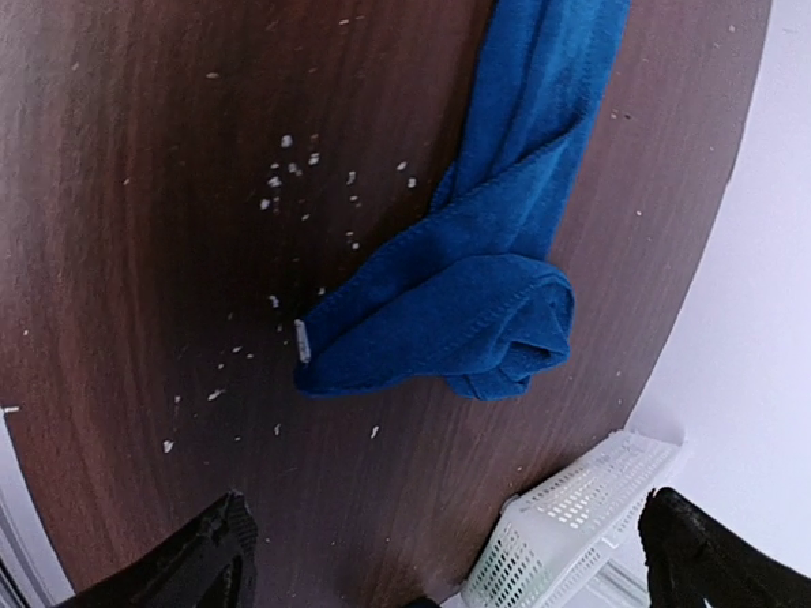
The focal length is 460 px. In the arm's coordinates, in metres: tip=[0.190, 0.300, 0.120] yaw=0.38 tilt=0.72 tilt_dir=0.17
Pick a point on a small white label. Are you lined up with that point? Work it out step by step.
Small white label: pixel (304, 352)
Spot straight below the gripper: (252, 304)
Offset right in the picture ≈ 0.009 m
Offset up in the picture ≈ -0.011 m
Picture right, in the arm's axes = (cos(yaw), sin(yaw)) = (cos(0.38), sin(0.38)) = (0.929, 0.371)
Picture up, in the arm's axes = (-sin(yaw), cos(yaw)) = (-0.371, 0.929)
Move = offset right * picture right + offset up * picture up = 0.009 * (0.929, 0.371) + (-0.011) * (-0.371, 0.929) = (0.012, -0.007) m
Target = tip + move = (0.190, 0.300) + (0.012, -0.007) = (0.202, 0.293) m
Distance to move = sqrt(0.012^2 + (-0.007)^2) = 0.014 m
Lined up (within 0.02 m)? 0.014 < 0.02, so yes
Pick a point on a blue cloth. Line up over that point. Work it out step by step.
Blue cloth: pixel (461, 301)
Spot straight below the gripper: (252, 304)
Offset right in the picture ≈ 0.076 m
Offset up in the picture ≈ -0.015 m
Picture right, in the arm's axes = (cos(yaw), sin(yaw)) = (cos(0.38), sin(0.38)) = (0.929, 0.371)
Picture up, in the arm's axes = (-sin(yaw), cos(yaw)) = (-0.371, 0.929)
Move = offset right * picture right + offset up * picture up = 0.076 * (0.929, 0.371) + (-0.015) * (-0.371, 0.929) = (0.076, 0.014) m
Target = tip + move = (0.190, 0.300) + (0.076, 0.014) = (0.266, 0.314) m
Distance to move = sqrt(0.076^2 + 0.014^2) = 0.077 m
Lined up before moving (within 0.02 m)? 0.077 >= 0.02, so no
